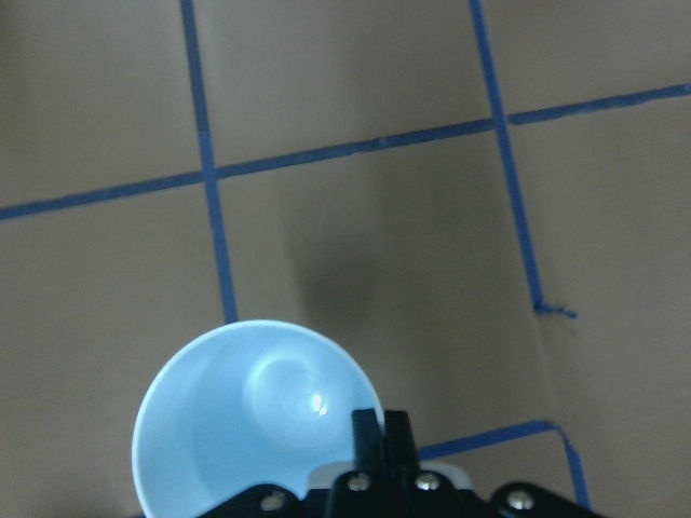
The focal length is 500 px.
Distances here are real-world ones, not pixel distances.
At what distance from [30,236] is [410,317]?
0.303m

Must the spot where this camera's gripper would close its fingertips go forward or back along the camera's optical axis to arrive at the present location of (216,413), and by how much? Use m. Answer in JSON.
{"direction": "forward", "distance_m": 0.045}

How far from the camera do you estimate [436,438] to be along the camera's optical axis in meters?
0.383

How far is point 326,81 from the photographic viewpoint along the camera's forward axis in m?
0.415

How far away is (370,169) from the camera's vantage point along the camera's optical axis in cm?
40.7

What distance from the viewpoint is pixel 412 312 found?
39.4 cm

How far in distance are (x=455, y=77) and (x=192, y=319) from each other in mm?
292

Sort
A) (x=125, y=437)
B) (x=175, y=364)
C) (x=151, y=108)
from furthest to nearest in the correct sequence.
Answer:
(x=151, y=108) > (x=125, y=437) > (x=175, y=364)

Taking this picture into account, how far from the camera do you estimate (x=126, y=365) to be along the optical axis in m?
0.379

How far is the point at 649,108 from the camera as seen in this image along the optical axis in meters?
0.425

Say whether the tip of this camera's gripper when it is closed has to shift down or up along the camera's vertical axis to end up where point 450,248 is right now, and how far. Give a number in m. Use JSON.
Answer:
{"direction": "up", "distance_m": 0.067}

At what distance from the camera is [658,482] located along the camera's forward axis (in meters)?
0.386

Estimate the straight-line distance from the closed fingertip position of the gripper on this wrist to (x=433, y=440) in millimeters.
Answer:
242

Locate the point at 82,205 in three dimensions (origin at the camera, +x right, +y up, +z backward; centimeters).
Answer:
(-20.9, 4.4, -39.5)

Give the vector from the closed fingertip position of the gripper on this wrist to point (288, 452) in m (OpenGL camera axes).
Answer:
(-0.038, -0.025, -0.055)

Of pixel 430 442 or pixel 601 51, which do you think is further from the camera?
pixel 601 51

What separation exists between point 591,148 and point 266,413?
0.350m

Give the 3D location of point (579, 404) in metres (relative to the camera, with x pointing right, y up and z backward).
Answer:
(0.181, -0.112, -0.391)

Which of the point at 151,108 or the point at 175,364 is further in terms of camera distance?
the point at 151,108

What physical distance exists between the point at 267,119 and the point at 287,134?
0.021 m

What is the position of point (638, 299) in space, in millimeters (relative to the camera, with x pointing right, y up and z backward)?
(235, -31, -404)

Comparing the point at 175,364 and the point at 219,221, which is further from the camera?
the point at 219,221

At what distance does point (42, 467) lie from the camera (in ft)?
1.204

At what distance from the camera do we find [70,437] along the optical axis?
37.1 centimetres

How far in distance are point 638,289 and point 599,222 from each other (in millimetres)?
62

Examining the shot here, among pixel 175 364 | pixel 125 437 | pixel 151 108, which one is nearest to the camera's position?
pixel 175 364

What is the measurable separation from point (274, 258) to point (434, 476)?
0.970 ft
